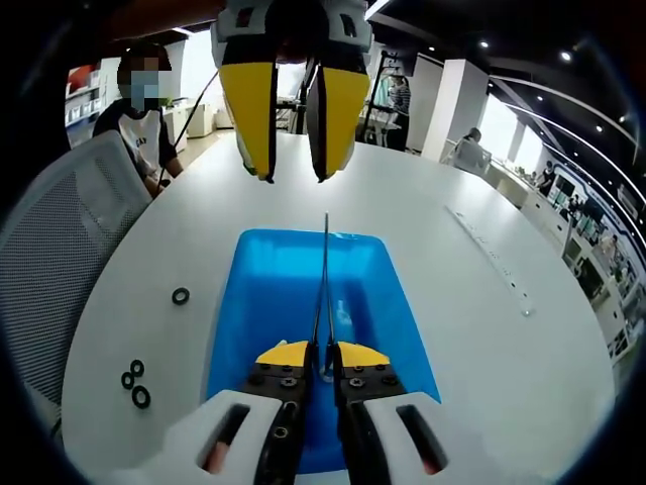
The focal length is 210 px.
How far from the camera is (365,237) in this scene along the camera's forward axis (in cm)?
18.8

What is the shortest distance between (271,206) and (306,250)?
0.145 m

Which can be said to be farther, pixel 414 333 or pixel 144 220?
pixel 144 220

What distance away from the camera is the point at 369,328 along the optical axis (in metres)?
0.168

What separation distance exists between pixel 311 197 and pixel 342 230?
3.68 inches

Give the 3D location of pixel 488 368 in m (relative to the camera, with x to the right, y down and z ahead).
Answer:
(0.168, 0.124, 0.144)

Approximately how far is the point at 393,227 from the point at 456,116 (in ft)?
14.035

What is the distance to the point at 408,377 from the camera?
0.365 feet

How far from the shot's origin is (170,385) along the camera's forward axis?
0.102 m

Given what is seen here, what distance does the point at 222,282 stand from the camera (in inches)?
7.37

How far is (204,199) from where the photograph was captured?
293 mm

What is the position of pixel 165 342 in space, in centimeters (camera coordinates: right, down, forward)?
(-13.1, 7.8, 12.7)

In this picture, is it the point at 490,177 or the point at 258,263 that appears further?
the point at 490,177

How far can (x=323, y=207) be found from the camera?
318 millimetres

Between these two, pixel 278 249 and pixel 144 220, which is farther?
pixel 144 220

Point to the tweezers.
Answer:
(325, 273)

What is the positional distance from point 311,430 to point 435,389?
83 mm

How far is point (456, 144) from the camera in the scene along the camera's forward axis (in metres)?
2.019
